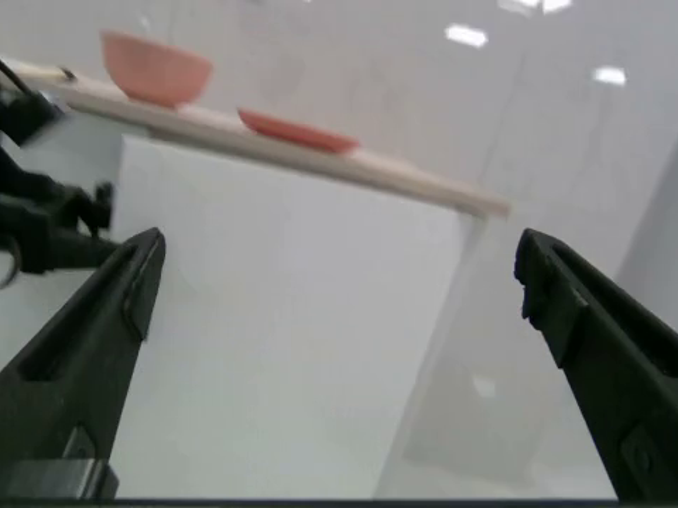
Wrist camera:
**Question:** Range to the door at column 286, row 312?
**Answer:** 569 millimeters

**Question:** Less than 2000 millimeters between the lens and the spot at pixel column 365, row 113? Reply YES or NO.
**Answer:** YES

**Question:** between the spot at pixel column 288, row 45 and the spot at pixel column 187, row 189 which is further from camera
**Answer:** The spot at pixel column 288, row 45

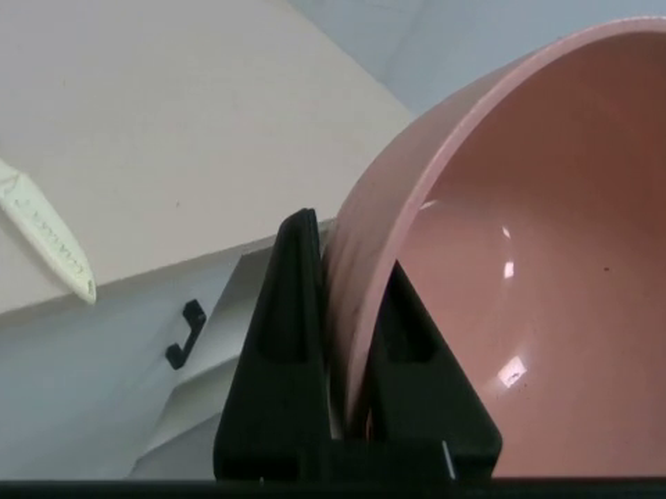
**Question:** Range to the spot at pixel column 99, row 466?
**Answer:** 615 millimeters

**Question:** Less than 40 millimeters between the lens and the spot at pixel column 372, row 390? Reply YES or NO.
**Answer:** NO

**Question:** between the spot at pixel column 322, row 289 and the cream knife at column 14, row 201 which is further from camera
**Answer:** The cream knife at column 14, row 201

